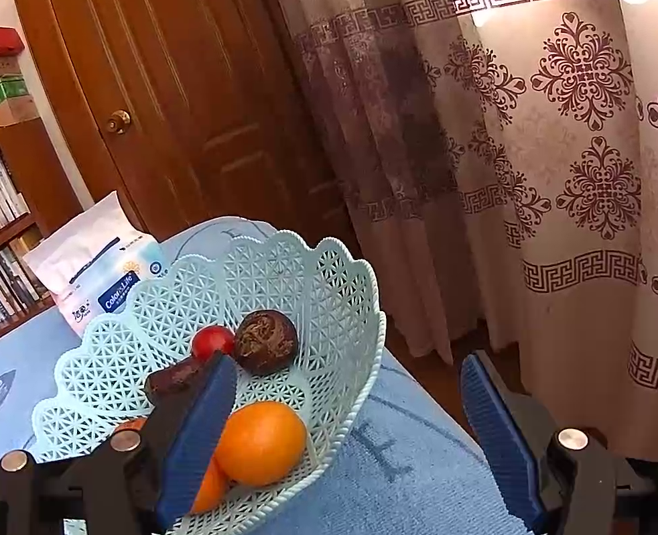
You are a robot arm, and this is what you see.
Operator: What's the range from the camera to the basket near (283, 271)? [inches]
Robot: 10.3 in.
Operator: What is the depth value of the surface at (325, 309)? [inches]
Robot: 9.2 in.
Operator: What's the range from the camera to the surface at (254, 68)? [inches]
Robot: 42.7 in.
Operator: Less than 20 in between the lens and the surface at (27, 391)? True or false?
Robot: True.
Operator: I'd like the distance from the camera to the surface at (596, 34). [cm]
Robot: 33.7 cm.
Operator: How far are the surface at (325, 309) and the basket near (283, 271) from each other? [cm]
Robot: 4.3 cm.
